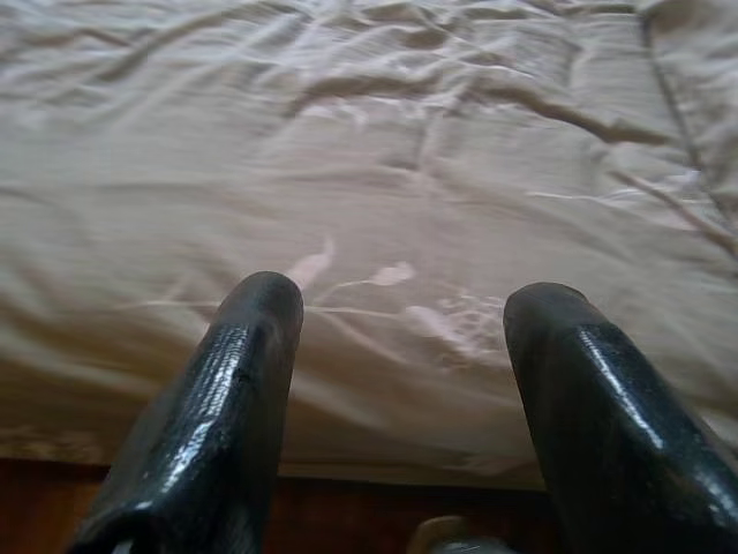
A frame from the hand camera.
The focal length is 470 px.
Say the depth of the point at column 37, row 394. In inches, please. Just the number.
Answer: 12.8
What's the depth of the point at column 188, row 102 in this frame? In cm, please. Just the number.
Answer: 41.8
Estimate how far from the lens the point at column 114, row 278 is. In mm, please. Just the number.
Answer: 322
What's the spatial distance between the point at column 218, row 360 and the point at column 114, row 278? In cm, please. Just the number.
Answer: 30.0
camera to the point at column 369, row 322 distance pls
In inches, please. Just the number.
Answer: 12.1
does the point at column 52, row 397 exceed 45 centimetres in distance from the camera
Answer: nope
